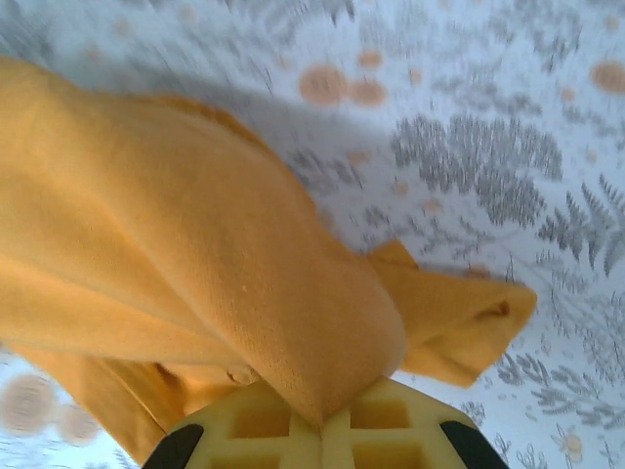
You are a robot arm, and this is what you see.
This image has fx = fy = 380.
(1) How far is the point at (459,323) located from the spot at pixel (104,451)? [cm] Answer in a sentence.
Solution: The distance of the point at (459,323) from the spot at pixel (104,451) is about 26.1 cm.
(2) Compared with the spot at pixel (590,166), is the spot at pixel (104,451) closer to the camera? (yes/no)
Solution: Yes
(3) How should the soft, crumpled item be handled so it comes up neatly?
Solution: Pinch a fold firmly and lift slowly, so it doesn't slip or drag the surface beneath.
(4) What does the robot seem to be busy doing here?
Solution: gripping and moving a piece of fabric
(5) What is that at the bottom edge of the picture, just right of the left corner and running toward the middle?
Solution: yellow gripper fingers
(6) The spot at pixel (583,356) closer than 20 cm to the lens? (yes/no)
Solution: No
(7) What's the z-distance of the point at (459,323) from the camera? [cm] Answer in a sentence.
Solution: The distance between the lens and the point at (459,323) is 27.5 cm.
